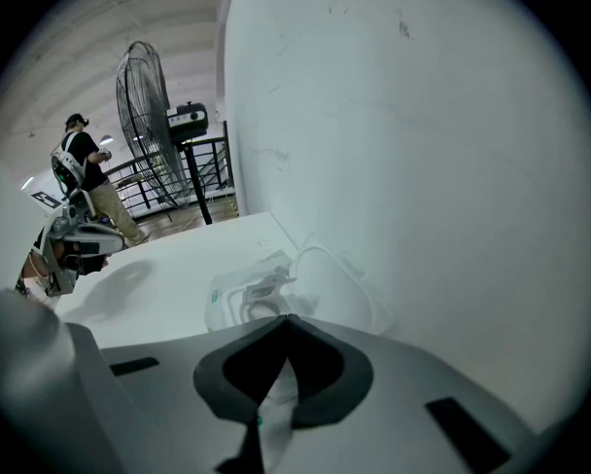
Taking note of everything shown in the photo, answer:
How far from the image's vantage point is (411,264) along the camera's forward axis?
79 mm

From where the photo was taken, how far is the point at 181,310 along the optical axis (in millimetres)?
149

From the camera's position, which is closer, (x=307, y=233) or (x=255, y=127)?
(x=307, y=233)

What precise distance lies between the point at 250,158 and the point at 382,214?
47.0 centimetres

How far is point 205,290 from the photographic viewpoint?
7.03 inches

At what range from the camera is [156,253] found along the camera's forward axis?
22.7cm

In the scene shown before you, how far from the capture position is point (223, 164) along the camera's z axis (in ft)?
9.830

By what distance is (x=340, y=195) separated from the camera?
0.128 metres

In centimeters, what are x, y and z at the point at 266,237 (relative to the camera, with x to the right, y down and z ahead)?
(-5.4, 0.2, 27.3)

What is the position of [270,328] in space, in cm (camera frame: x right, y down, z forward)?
(-1.6, 5.9, 8.4)

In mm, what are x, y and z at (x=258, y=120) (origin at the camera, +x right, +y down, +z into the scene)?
(-85, -274, 288)

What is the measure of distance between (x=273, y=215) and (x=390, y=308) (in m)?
0.287

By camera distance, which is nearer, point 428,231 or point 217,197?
point 428,231

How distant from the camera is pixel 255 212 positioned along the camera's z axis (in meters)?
0.563

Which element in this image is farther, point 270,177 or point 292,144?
point 270,177

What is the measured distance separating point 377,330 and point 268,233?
0.767 feet

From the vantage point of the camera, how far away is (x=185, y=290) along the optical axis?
0.174 meters

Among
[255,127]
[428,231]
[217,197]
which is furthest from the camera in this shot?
[217,197]

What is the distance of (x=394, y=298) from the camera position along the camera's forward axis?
3.71 inches

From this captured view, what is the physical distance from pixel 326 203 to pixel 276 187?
0.513 feet

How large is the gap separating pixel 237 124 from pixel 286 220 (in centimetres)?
61.2

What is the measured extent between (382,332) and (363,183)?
13.4 centimetres

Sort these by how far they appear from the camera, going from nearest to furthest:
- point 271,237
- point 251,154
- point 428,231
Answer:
point 428,231 < point 271,237 < point 251,154
